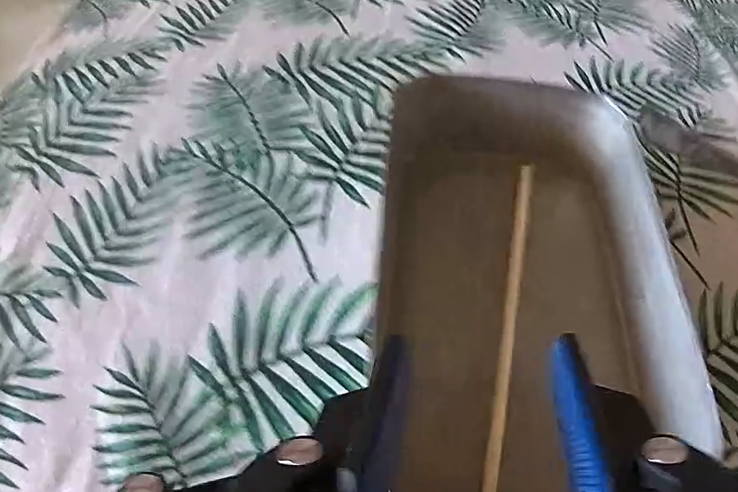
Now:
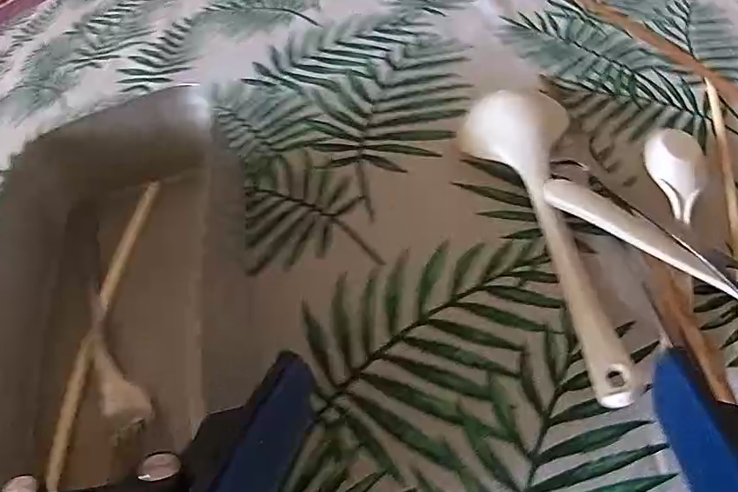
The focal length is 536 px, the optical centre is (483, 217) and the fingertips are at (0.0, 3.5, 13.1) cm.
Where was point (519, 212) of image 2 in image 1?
out of view
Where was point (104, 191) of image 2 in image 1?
[441, 146]
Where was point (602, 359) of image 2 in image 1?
out of view
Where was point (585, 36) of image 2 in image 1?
out of view
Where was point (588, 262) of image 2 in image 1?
out of view
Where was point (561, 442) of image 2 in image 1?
out of view
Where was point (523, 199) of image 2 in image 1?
out of view
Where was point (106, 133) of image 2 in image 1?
[488, 97]
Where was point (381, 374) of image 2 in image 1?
[715, 365]
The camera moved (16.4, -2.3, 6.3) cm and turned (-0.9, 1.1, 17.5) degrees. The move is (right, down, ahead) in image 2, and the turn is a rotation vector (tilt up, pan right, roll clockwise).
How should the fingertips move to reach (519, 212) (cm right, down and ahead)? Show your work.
Match in image 1: out of view, so can't triangulate
Depth ~ 23.0 cm
Right of the camera = (x - centre x) * depth / focal length = (519 - 483) * 23.0 / 536 = 1.5 cm
Down from the camera = (y - centre y) * depth / focal length = (212 - 217) * 23.0 / 536 = -0.2 cm
Offset = (right, down, depth) - fingertips = (1.5, -0.2, 23.0) - (0.0, 3.5, 13.1) = (1.5, -3.7, 9.9) cm
Is that point where the fingertips would close? no
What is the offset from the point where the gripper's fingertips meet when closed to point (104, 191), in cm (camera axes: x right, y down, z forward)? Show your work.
Match in image 1: (441, 146)
Lens distortion: too large to triangulate
Depth ~ 22.9 cm
Right of the camera ~ -19.8 cm
Down from the camera ~ -1.3 cm
Offset = (right, down, depth) - fingertips = (-19.8, -1.3, 22.9) - (0.0, 3.5, 13.1) = (-19.8, -4.8, 9.8) cm
Is that point where the fingertips would close? no
